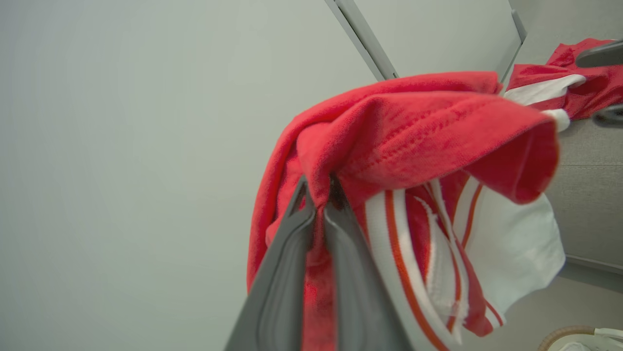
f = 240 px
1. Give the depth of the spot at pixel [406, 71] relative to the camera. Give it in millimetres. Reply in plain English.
Roughly 721 millimetres.
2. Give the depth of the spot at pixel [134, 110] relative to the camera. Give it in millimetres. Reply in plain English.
Roughly 384 millimetres.
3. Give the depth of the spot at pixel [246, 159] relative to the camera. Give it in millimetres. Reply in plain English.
Roughly 487 millimetres.
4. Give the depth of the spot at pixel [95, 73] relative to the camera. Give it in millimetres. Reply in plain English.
Roughly 354 millimetres.
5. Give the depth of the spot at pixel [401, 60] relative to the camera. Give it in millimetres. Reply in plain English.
Roughly 713 millimetres.
